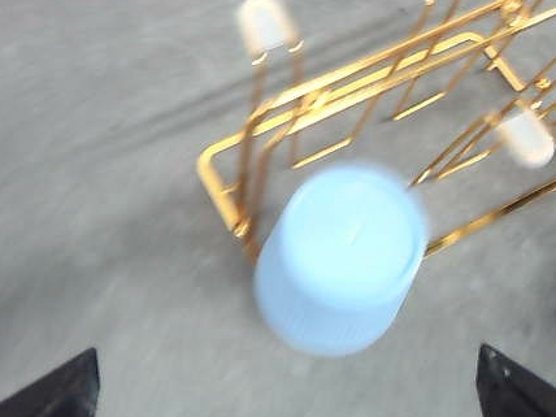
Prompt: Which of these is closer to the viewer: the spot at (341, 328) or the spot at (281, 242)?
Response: The spot at (281, 242).

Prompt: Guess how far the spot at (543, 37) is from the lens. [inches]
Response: 17.8 in.

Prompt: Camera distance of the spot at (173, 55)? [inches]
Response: 16.6 in.

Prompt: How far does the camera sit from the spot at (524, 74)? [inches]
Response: 17.3 in.

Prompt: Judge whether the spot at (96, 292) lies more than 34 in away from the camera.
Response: No.

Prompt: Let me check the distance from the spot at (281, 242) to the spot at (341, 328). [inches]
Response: 2.5 in.

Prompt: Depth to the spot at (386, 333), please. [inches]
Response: 14.6 in.

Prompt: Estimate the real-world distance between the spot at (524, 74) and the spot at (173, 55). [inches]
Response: 10.1 in.

